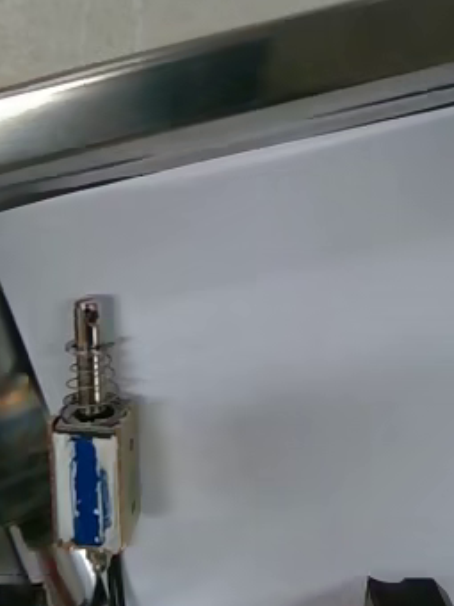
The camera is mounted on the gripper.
Which is closer to where the photo was taken from, the surface at <166, 136> or the surface at <360, 368>? Answer: The surface at <166, 136>
Estimate depth: the surface at <266, 52>. [m] Answer: About 0.102 meters
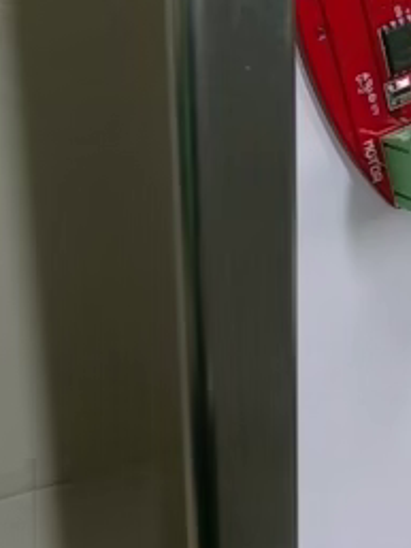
Estimate depth: the surface at <101, 214>. [m] Answer: About 0.103 meters
